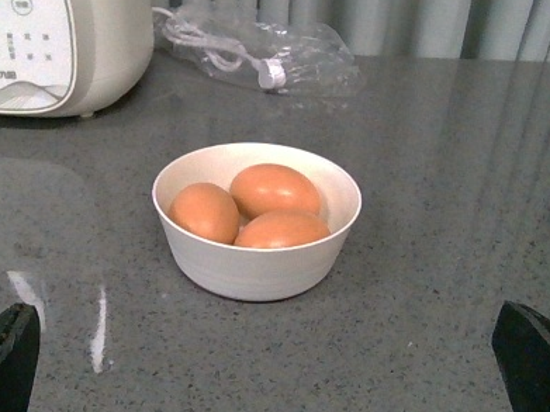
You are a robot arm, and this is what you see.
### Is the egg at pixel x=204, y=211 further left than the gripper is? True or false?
True.

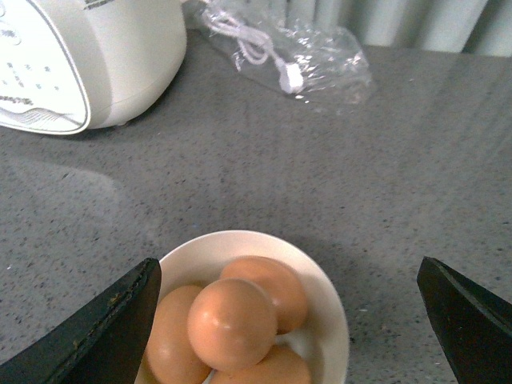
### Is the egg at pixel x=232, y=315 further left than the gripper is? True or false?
True.

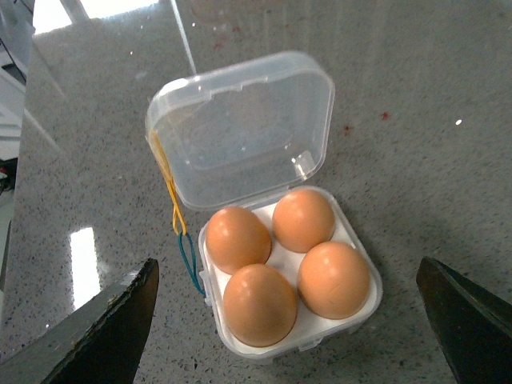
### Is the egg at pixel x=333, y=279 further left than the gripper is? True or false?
False.

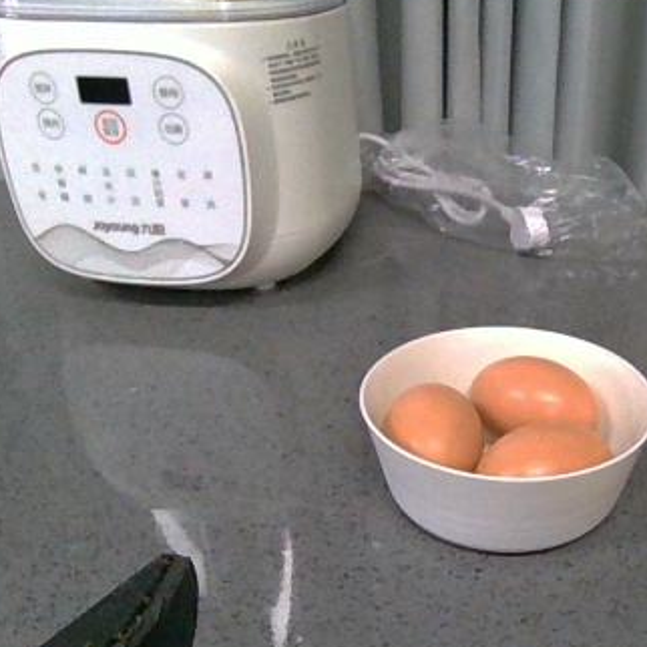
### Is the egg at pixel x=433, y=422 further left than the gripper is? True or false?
True.

